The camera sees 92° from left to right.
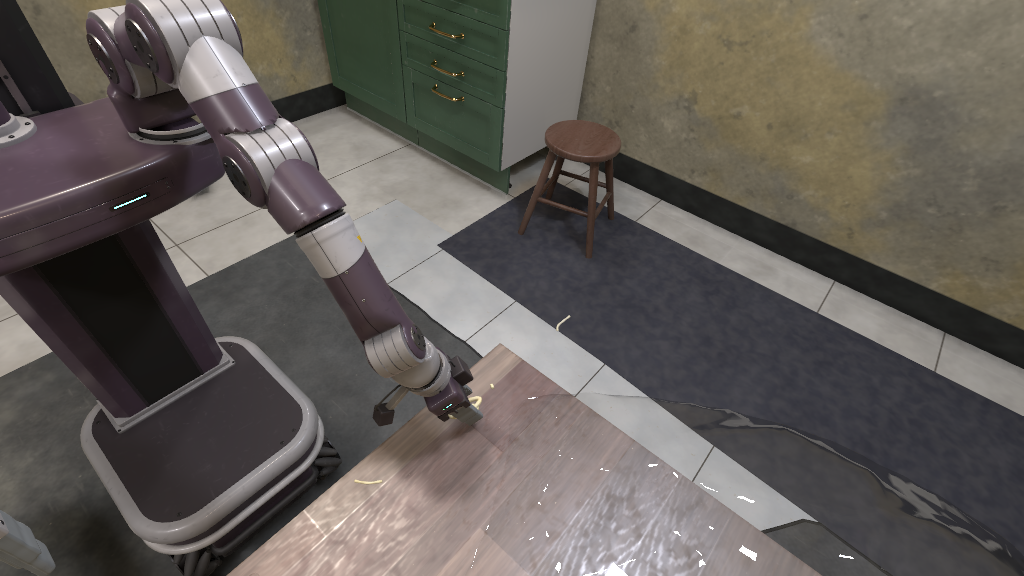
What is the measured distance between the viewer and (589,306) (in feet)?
5.96

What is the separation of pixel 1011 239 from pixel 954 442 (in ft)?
2.24

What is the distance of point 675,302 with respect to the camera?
1.86 metres

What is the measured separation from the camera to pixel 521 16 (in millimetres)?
1777

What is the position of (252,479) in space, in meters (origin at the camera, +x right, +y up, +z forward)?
(-0.549, -0.405, 1.043)

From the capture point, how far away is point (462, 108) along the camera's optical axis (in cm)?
211.4

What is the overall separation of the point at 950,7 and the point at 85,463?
8.824ft

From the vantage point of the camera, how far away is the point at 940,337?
1.83 metres

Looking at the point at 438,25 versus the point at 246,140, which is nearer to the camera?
the point at 246,140

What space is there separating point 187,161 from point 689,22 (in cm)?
184.7

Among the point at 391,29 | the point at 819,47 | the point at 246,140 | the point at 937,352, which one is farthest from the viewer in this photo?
the point at 391,29

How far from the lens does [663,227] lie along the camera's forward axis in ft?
7.23

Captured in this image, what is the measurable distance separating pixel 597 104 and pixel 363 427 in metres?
1.77

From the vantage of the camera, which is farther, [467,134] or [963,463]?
[467,134]

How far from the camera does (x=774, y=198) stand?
2013 mm

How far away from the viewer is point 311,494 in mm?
1266

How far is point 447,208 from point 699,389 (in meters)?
1.28

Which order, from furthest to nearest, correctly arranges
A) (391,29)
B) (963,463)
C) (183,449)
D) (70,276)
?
(391,29)
(963,463)
(183,449)
(70,276)

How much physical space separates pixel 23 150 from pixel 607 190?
1.79 meters

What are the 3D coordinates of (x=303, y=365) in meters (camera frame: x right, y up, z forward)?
(-0.654, -0.243, 1.546)

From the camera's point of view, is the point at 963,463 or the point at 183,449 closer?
the point at 183,449

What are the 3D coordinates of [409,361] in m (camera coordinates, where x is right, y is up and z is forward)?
(-0.130, -0.093, 0.623)

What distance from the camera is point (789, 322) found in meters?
1.83
